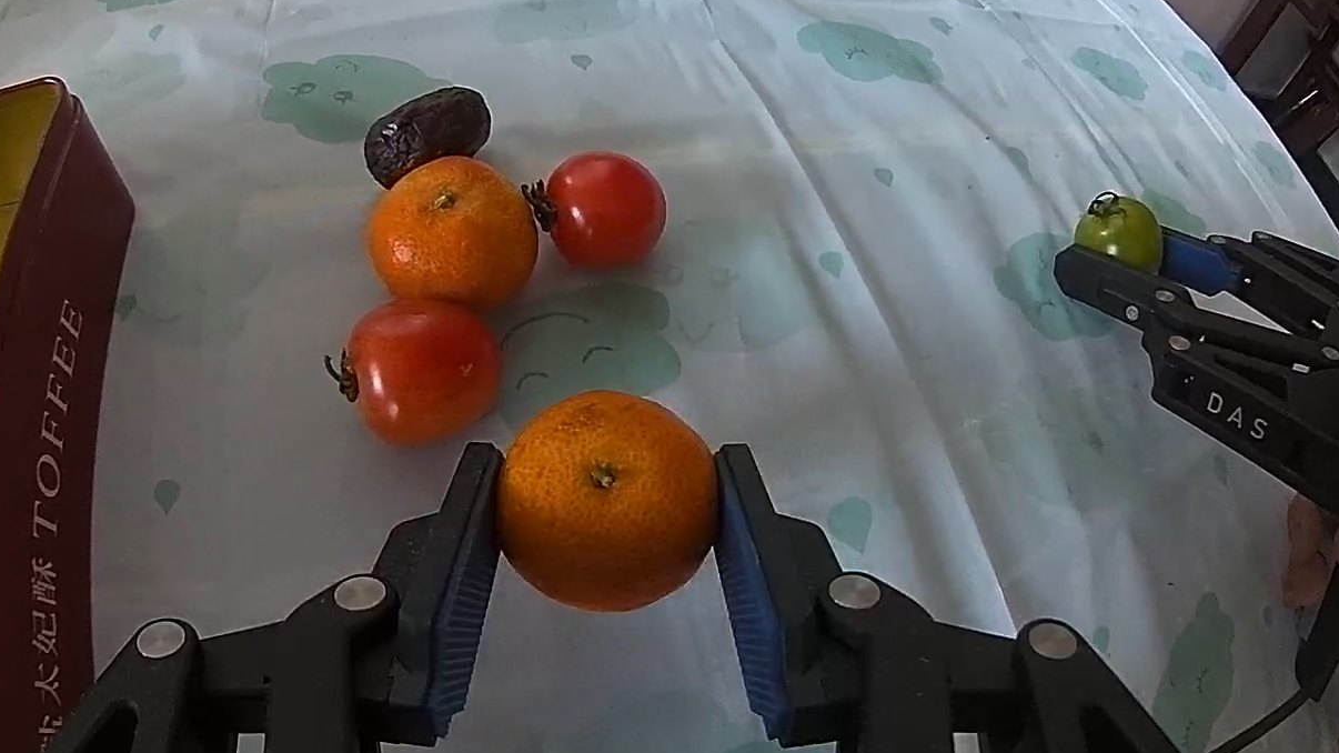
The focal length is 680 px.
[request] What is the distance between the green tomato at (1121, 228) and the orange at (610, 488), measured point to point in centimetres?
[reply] 20.1
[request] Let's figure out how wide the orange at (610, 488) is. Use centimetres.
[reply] 3.4
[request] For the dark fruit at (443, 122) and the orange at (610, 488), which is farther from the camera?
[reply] dark fruit
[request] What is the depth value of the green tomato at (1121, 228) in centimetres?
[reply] 18.5
